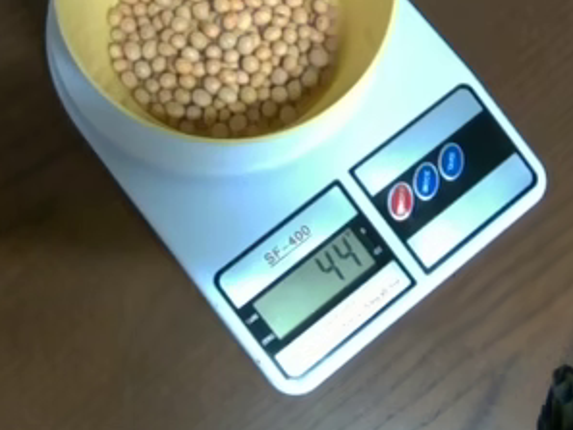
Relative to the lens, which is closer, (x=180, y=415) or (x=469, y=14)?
(x=180, y=415)

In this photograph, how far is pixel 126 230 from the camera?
10.95 inches

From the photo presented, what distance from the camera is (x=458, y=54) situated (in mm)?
308

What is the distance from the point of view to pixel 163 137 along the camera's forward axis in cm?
20.6

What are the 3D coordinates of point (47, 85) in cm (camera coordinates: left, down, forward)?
(11.3, -6.1, 28.6)

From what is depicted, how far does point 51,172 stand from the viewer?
27.9 centimetres

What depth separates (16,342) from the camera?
0.869 feet

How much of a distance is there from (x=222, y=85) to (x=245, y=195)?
47 millimetres

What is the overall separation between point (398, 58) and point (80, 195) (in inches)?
6.11

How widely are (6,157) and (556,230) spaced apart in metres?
0.255

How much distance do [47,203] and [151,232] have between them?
0.049 meters

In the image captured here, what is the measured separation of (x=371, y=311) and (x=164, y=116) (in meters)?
0.117

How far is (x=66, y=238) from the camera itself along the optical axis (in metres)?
0.275

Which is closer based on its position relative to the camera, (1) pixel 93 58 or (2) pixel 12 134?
(1) pixel 93 58

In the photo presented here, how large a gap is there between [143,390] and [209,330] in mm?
38

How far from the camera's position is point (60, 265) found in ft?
0.894

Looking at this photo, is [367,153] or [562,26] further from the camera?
[562,26]

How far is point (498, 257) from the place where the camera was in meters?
0.293

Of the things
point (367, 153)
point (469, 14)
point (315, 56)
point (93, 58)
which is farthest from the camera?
point (469, 14)

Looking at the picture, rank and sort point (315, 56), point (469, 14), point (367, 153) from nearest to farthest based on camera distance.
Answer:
1. point (315, 56)
2. point (367, 153)
3. point (469, 14)

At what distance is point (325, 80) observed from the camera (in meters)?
0.248

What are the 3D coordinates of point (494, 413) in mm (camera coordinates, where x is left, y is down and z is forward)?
(-90, 86, 281)

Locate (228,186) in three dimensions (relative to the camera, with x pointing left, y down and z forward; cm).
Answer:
(2.5, -1.2, 26.2)
